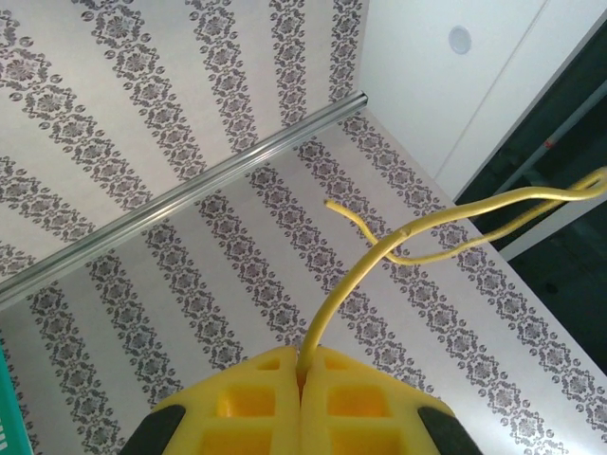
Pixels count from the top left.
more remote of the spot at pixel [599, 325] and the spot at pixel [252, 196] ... The spot at pixel [599, 325]
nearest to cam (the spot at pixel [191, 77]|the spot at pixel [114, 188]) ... The spot at pixel [191, 77]
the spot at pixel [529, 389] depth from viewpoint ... 70.1 centimetres
